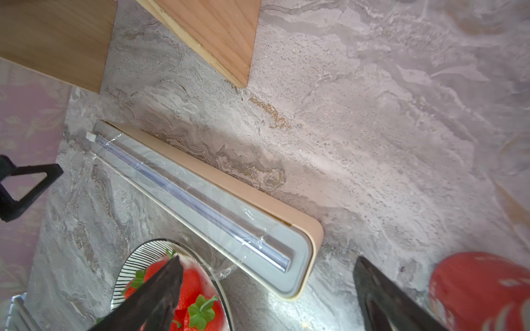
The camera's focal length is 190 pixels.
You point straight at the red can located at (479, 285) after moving 0.12 meters right and 0.02 meters down.
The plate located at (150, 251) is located 0.23 meters from the end effector's fingertips.
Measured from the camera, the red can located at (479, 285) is 0.10 meters away.
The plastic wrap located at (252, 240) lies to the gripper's left.
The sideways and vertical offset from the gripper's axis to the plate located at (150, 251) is 0.16 meters left and 0.12 meters down.
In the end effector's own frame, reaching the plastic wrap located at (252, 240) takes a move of 0.01 meters left, 0.04 meters down and 0.05 meters forward.
